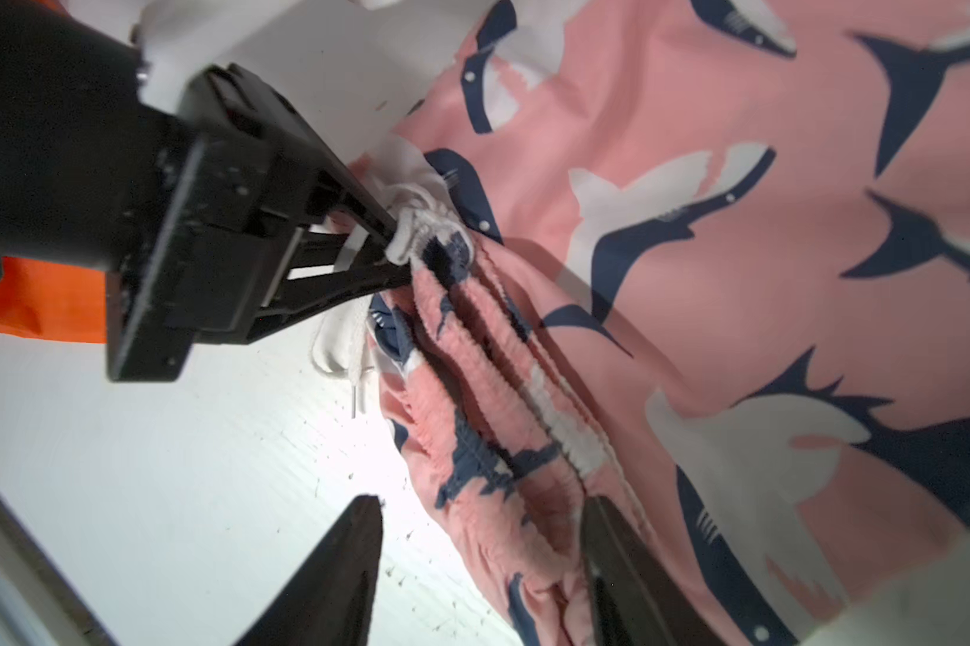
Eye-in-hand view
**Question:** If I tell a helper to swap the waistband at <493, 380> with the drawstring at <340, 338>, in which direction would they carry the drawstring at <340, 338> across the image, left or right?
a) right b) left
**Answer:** a)

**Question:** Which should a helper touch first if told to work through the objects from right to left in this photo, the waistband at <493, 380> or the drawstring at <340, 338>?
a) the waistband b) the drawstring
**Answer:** a)

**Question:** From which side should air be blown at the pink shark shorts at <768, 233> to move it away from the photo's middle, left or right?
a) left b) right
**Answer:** a)

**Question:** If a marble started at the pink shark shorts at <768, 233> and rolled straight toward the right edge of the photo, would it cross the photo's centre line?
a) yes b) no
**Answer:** b)

